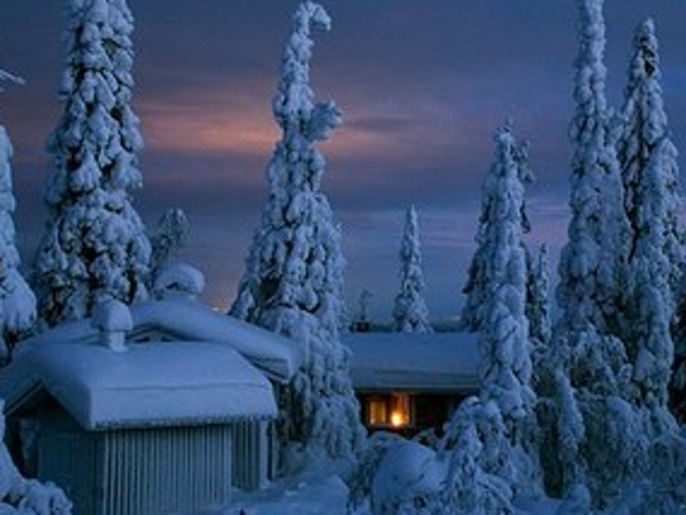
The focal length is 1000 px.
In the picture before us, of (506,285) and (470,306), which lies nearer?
(506,285)

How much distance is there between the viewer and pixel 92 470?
21.7m

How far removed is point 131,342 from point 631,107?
2121 centimetres

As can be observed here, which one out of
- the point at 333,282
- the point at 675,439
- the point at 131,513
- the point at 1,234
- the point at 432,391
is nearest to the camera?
the point at 675,439

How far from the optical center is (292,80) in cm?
3092

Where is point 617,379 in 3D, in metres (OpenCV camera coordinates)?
(8.54, 3.79, 30.54)

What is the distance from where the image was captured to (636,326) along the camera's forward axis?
33795 mm

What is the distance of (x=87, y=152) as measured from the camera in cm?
2859

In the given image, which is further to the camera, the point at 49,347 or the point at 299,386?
the point at 299,386

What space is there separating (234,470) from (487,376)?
791 cm

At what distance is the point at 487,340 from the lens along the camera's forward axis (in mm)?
23114

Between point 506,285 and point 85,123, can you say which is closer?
point 506,285

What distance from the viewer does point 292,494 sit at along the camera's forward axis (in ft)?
85.1

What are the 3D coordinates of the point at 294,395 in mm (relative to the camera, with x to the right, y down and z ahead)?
(-1394, 4092, 29805)

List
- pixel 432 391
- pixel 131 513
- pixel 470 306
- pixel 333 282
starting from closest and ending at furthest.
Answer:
pixel 131 513 → pixel 333 282 → pixel 432 391 → pixel 470 306

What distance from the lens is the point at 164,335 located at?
1009 inches

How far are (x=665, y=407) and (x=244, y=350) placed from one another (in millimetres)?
14556

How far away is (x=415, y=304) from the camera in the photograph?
63196 millimetres

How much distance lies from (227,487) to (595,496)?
10.7 m

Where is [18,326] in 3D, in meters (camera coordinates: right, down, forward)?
(-8.29, 1.75, 26.40)

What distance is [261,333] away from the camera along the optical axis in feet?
89.0

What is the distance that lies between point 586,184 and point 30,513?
74.4 feet

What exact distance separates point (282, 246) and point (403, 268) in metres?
33.5
